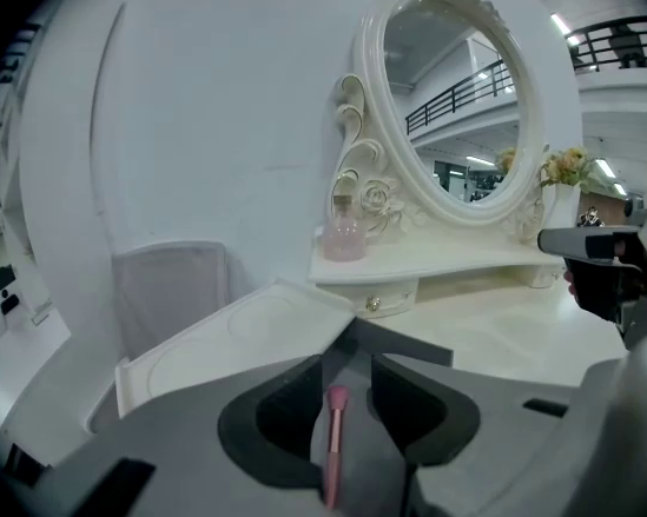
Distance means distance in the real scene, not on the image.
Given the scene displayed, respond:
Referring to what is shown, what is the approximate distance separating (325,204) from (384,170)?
13.4 cm

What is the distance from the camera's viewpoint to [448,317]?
10.23 inches

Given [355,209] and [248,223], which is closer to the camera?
[355,209]

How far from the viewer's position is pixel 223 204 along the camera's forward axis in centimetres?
36.4

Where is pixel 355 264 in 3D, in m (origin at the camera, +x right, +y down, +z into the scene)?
(0.050, 0.009, 0.274)

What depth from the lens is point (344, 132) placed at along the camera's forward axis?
0.992 ft

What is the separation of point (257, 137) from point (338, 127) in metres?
0.162

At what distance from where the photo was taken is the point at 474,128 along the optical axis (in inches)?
101.18

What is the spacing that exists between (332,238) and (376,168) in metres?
0.158

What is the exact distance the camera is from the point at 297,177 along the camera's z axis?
345 millimetres

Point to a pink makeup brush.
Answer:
(334, 443)

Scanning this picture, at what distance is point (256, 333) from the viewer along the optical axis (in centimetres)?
17.7

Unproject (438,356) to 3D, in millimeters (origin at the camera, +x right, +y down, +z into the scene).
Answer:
(118, 101, 145)

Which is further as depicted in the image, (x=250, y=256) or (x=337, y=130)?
(x=250, y=256)

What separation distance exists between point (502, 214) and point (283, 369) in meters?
0.549

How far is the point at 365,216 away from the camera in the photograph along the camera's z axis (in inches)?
12.69

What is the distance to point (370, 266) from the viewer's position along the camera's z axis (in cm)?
26.3

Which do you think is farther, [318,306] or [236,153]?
[236,153]

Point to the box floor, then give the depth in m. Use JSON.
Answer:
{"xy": [418, 351], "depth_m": 0.158}
